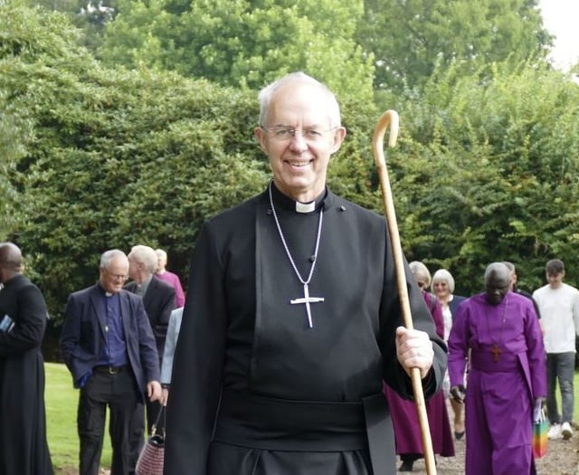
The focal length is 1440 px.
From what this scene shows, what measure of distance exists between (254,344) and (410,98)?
27.1 metres

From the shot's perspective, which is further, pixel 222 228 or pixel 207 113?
pixel 207 113

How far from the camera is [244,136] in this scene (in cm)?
2970

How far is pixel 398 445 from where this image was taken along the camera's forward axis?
15.1m

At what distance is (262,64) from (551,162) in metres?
22.0

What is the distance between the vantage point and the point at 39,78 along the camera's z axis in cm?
3023

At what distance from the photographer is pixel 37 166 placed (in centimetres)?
2752

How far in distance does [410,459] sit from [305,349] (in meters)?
10.5

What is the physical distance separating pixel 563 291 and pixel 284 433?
44.4 feet

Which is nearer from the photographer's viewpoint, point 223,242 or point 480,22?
point 223,242

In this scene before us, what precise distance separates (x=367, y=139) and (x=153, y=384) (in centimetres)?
1626

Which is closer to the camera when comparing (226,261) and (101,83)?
(226,261)

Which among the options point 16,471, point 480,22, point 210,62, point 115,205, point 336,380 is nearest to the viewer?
point 336,380

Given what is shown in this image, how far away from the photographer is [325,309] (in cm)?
496

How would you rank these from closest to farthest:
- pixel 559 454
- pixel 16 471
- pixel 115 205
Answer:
1. pixel 16 471
2. pixel 559 454
3. pixel 115 205

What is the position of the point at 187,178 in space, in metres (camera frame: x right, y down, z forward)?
(-2.02, -1.17, 28.61)

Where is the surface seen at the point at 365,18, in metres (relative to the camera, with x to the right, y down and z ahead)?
(3.25, -9.41, 61.94)

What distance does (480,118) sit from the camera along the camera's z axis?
27.7 metres

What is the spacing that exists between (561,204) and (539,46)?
38744 millimetres

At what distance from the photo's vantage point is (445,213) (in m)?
26.6

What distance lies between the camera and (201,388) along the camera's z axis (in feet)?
16.2

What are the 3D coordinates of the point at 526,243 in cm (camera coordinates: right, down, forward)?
(424, 11, 2575)

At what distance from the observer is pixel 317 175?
504 cm
